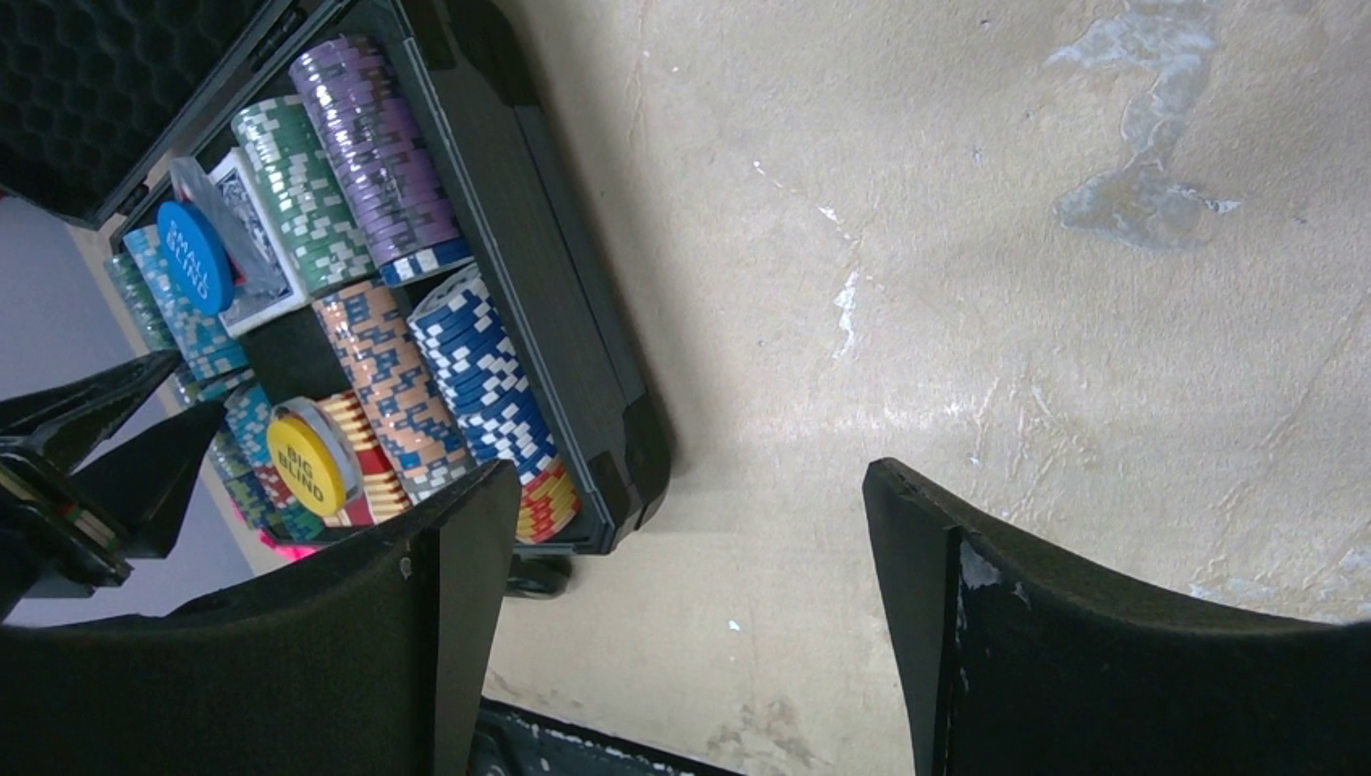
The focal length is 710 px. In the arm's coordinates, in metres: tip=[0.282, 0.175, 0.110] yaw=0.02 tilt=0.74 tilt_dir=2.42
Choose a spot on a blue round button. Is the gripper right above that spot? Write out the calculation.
Blue round button: at (193, 246)
Spot straight below the gripper: (867, 339)
Error right in the image ≈ -0.269 m
Error up in the image ≈ 0.014 m
Image right, in the arm's axes = (cos(yaw), sin(yaw)) = (cos(0.02), sin(0.02)) = (1.000, 0.020)
Image up, in the arm's axes = (-sin(yaw), cos(yaw)) = (-0.020, 1.000)
Move = error right × image right + error up × image up = -0.269 × (1.000, 0.020) + 0.014 × (-0.020, 1.000) = (-0.269, 0.009) m
Target = tip + move = (0.282, 0.175) + (-0.269, 0.009) = (0.013, 0.184) m
Distance to move = √((-0.269)² + 0.009²) = 0.269 m
Lined up (within 0.02 m)? 0.269 ≥ 0.02, so no
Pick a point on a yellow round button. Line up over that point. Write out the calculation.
Yellow round button: at (306, 468)
Spot straight below the gripper: (867, 339)
Error right in the image ≈ -0.229 m
Error up in the image ≈ -0.082 m
Image right, in the arm's axes = (cos(yaw), sin(yaw)) = (cos(0.02), sin(0.02)) = (1.000, 0.020)
Image up, in the arm's axes = (-sin(yaw), cos(yaw)) = (-0.020, 1.000)
Move = error right × image right + error up × image up = -0.229 × (1.000, 0.020) + (-0.082) × (-0.020, 1.000) = (-0.227, -0.087) m
Target = tip + move = (0.282, 0.175) + (-0.227, -0.087) = (0.055, 0.088) m
Distance to move = √((-0.227)² + (-0.087)²) = 0.243 m
Lined up before moving (within 0.02 m)? 0.243 ≥ 0.02, so no
